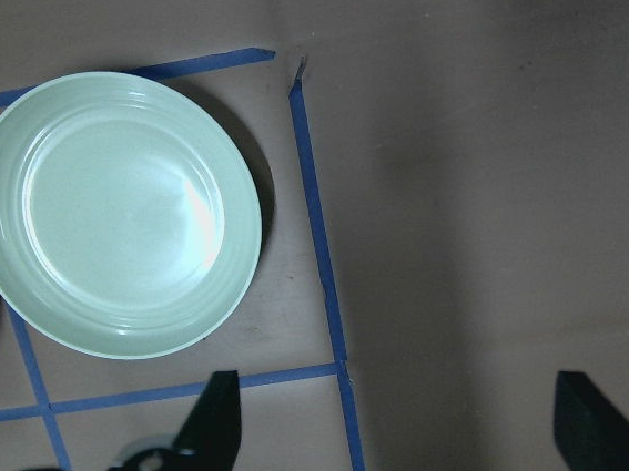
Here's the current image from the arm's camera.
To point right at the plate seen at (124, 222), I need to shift 17.0 cm left and 3.2 cm up.
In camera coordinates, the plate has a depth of 36.7 cm.
